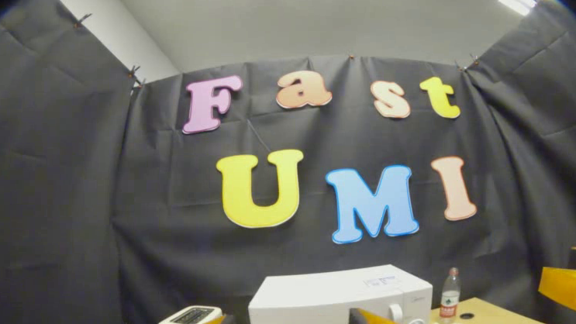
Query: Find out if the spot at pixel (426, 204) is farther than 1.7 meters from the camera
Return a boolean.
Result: false
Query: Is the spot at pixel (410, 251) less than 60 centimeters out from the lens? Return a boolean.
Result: false
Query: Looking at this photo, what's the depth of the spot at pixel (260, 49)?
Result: 246.2 centimeters
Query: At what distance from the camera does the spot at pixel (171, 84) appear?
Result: 124.7 centimeters
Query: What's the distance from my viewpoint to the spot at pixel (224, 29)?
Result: 216.7 centimeters
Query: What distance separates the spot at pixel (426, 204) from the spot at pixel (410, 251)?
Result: 24.0 centimeters
